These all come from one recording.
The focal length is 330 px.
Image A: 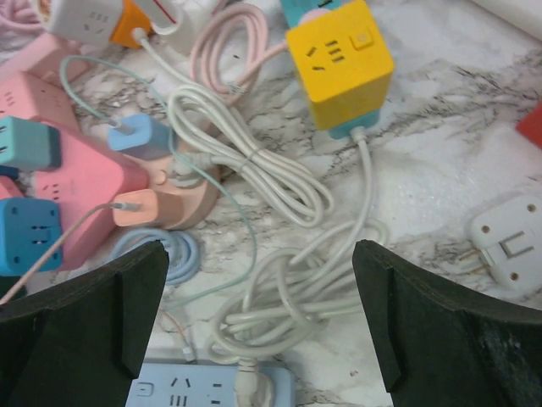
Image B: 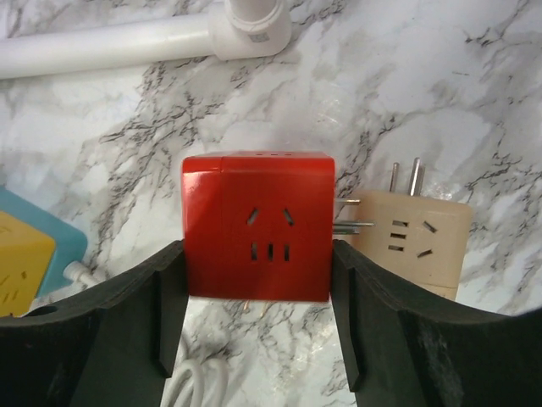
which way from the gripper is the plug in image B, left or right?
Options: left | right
right
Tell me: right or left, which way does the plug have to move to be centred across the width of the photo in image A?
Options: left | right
right
